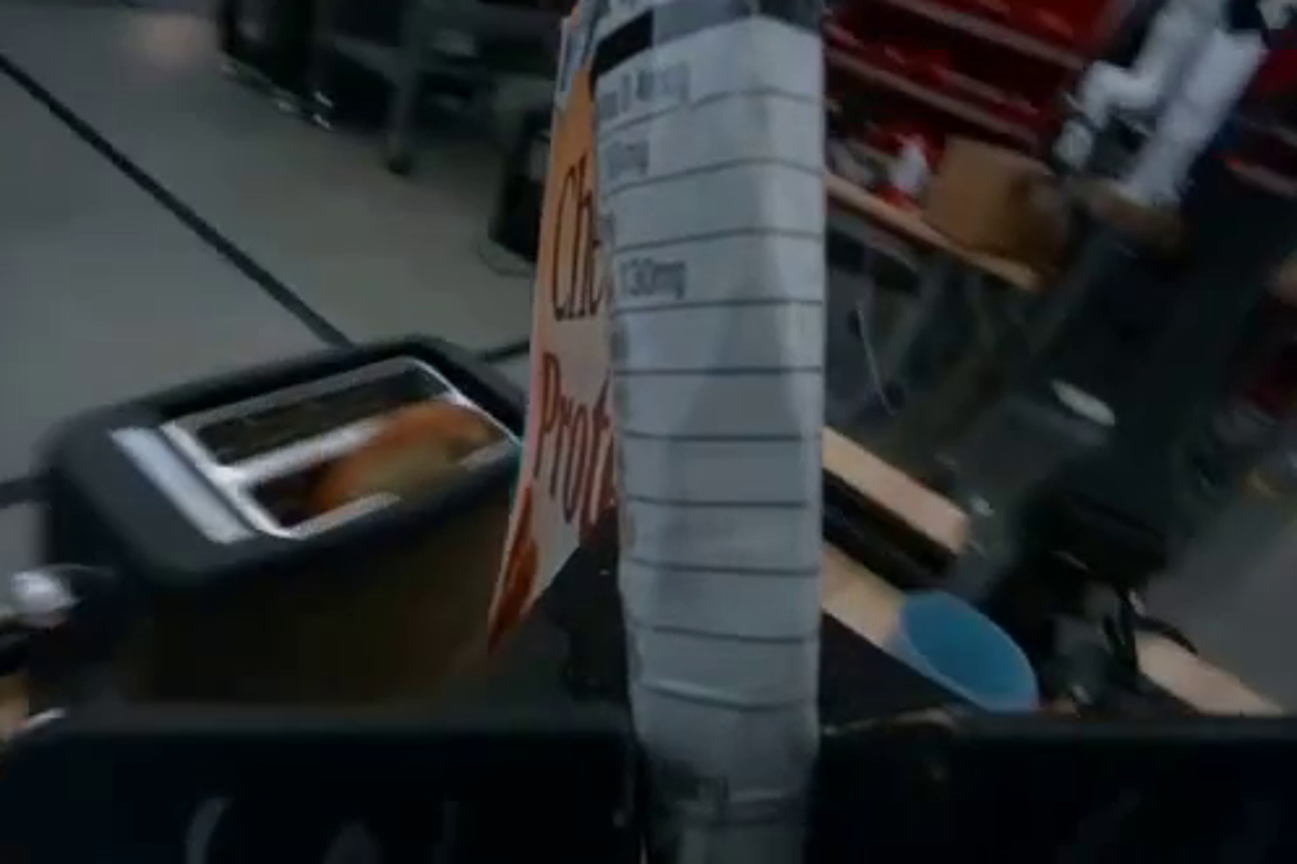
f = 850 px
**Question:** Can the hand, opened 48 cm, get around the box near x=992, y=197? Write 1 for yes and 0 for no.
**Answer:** 1

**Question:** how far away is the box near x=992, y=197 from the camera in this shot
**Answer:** 2308 mm.

